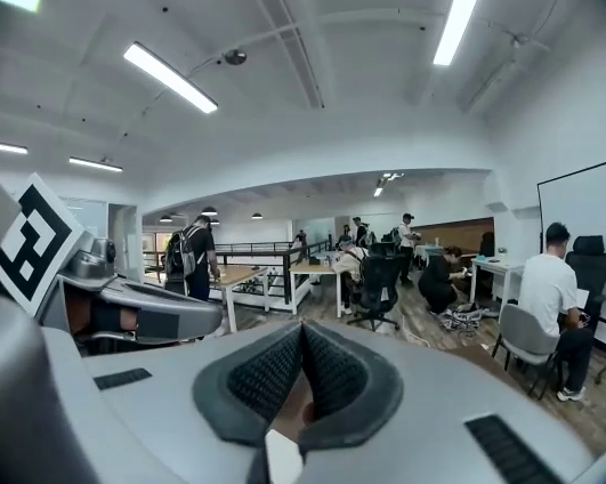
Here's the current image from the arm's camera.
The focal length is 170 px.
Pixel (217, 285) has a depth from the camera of 183.2 centimeters.
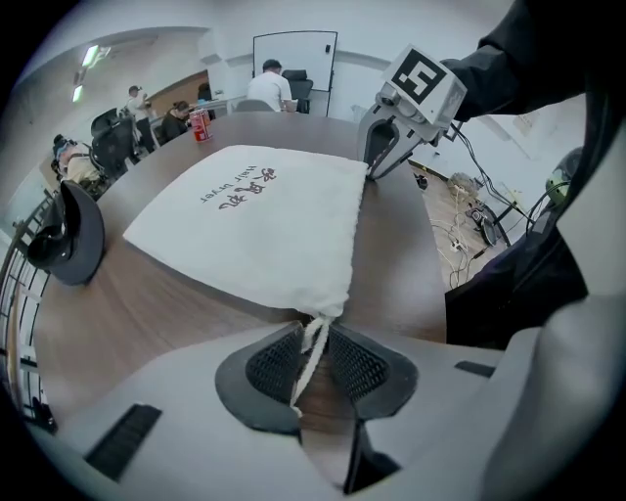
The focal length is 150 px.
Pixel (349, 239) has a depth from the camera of 13.7 centimeters.
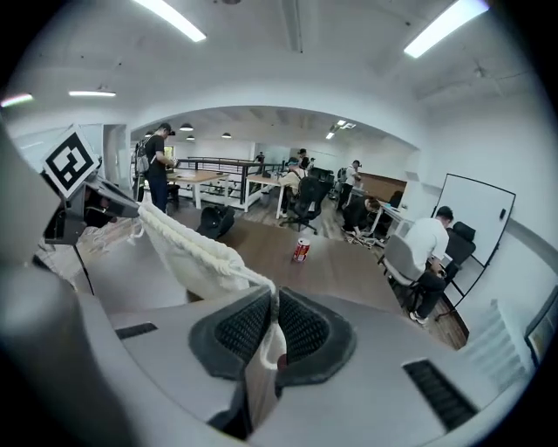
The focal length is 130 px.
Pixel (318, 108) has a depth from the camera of 181.0 centimeters.
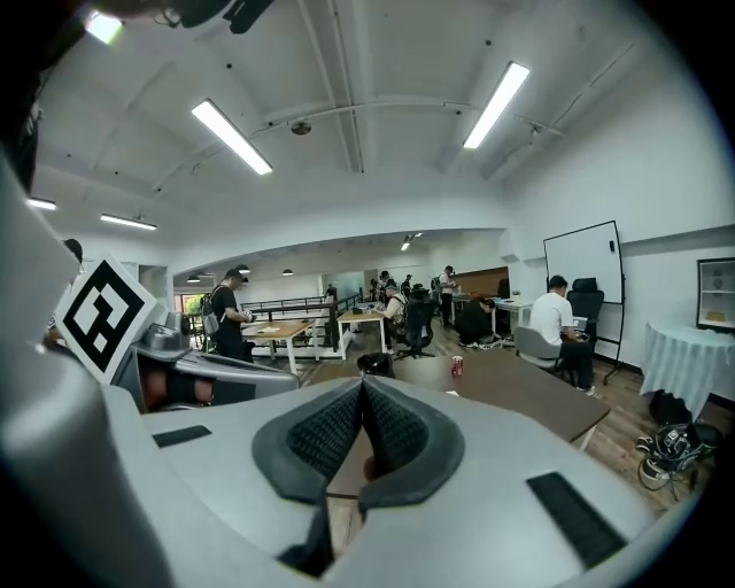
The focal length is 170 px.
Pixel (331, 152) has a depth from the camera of 238.6 centimeters.
